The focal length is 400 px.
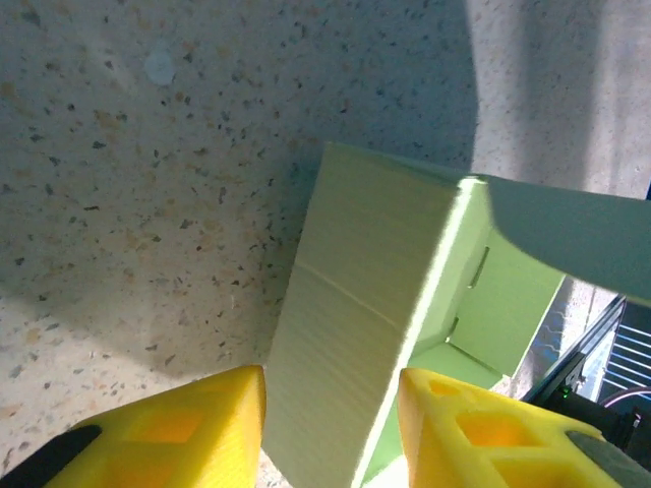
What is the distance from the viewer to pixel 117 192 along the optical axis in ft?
0.322

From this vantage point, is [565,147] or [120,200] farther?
[565,147]

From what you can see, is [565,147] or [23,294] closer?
[23,294]

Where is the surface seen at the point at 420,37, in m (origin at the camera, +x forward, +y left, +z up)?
(0.156, -0.038, 0.082)

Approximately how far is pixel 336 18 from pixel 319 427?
0.413 feet

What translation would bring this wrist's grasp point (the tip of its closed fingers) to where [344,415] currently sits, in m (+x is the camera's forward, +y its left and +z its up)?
(0.010, -0.004, -0.011)

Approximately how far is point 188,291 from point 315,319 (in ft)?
0.132

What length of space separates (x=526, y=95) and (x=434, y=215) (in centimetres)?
19.1

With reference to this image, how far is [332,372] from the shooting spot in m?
0.105

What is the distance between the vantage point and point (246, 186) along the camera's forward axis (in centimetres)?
12.2

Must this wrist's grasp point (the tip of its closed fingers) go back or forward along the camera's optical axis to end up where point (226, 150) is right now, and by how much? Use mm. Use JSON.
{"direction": "forward", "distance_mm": 22}

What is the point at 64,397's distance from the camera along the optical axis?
0.102m

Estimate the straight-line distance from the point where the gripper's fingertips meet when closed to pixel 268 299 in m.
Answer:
0.053

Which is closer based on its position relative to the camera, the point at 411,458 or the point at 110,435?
the point at 110,435

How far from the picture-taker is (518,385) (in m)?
0.368

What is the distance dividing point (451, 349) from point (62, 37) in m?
0.221

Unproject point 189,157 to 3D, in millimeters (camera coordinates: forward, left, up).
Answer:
(108, 37, 24)

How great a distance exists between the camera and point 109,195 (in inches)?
3.82

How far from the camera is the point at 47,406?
100mm

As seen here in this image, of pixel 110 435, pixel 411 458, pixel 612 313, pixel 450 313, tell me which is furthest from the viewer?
pixel 612 313

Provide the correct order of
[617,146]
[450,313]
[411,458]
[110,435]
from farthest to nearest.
1. [617,146]
2. [450,313]
3. [411,458]
4. [110,435]

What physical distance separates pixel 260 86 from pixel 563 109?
0.244 meters

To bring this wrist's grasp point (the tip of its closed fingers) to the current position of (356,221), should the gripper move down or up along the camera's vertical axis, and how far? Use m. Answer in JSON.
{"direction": "up", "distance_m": 0.040}

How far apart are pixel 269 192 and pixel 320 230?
0.031m

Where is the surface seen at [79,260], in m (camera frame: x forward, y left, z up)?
(0.096, 0.060, -0.004)

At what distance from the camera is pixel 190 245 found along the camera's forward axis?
0.115m

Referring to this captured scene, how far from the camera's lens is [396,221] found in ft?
0.295
